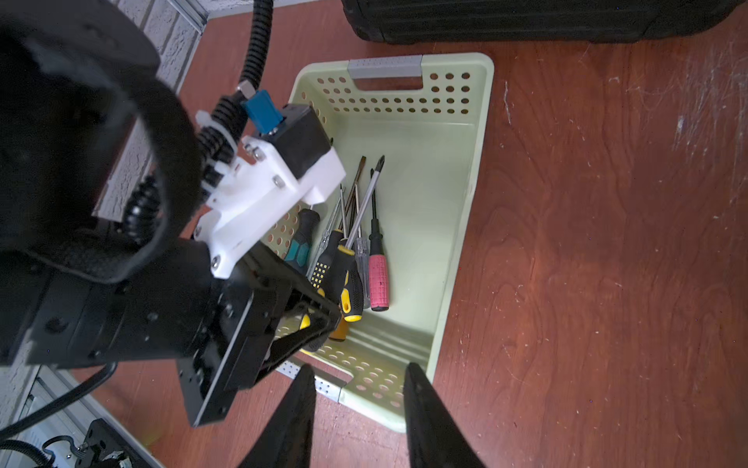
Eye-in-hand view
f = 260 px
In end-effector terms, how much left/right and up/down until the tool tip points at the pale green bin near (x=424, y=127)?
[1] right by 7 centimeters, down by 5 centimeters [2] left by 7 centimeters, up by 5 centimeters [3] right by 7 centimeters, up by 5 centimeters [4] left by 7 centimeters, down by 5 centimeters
3
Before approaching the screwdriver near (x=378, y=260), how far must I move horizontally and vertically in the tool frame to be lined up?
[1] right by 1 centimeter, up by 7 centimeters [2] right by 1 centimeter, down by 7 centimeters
2
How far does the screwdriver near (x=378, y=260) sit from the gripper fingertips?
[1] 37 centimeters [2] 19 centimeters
2
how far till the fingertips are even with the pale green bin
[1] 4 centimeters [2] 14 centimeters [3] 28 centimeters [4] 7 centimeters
3
